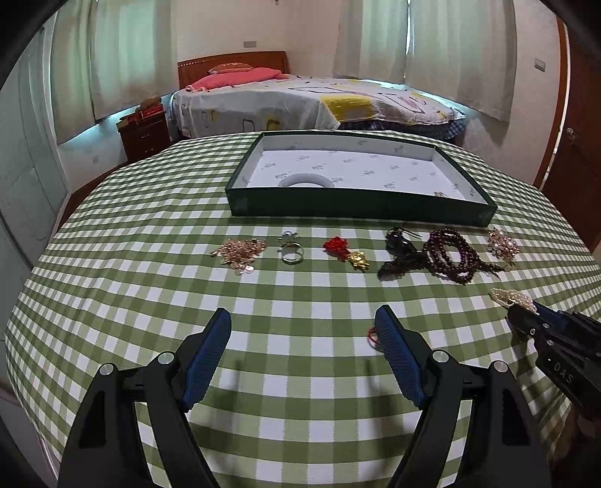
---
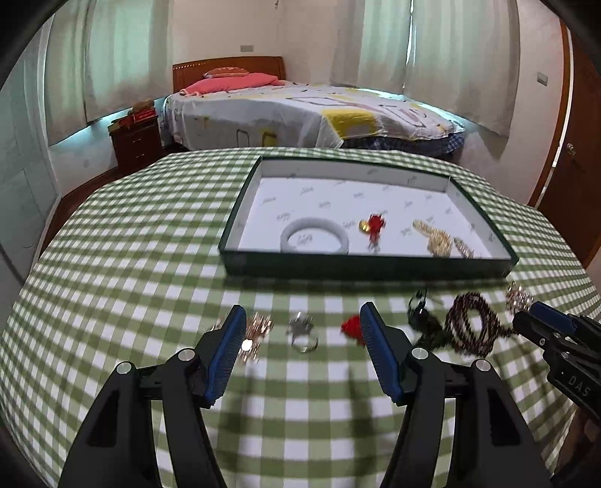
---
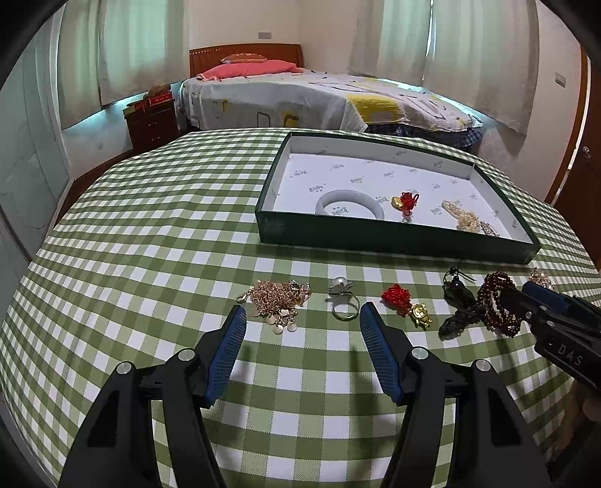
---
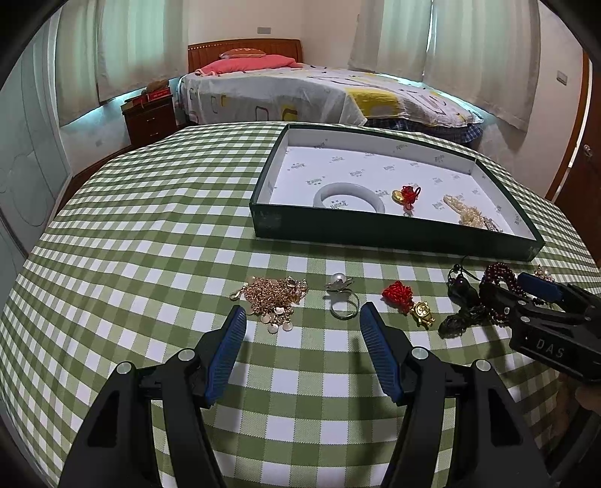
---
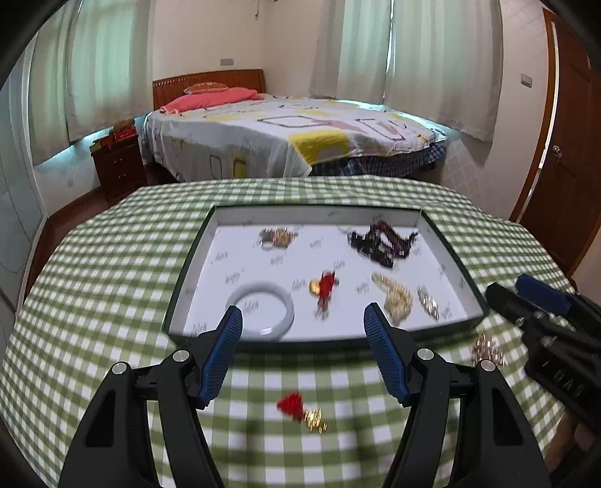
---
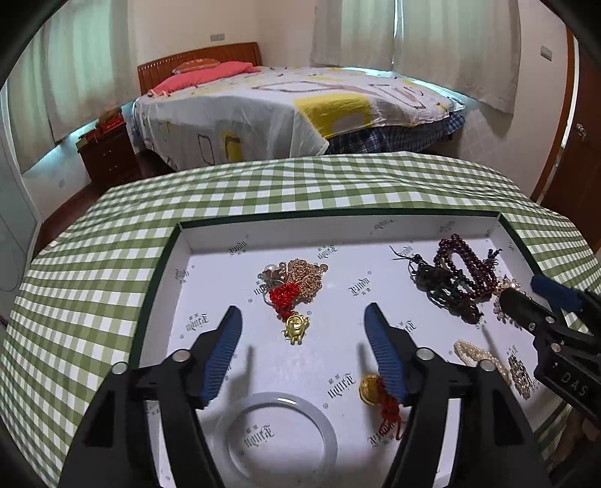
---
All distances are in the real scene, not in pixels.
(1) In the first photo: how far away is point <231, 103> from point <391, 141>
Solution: Around 33.4 inches.
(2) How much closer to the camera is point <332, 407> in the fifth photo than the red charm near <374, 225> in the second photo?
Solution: 3.6 inches.
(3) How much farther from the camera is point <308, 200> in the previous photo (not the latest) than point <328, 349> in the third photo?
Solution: 10.4 inches.
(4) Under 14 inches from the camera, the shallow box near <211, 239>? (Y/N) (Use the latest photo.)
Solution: Y.
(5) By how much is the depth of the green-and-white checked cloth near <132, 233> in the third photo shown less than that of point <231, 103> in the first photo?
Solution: 26.0 inches.
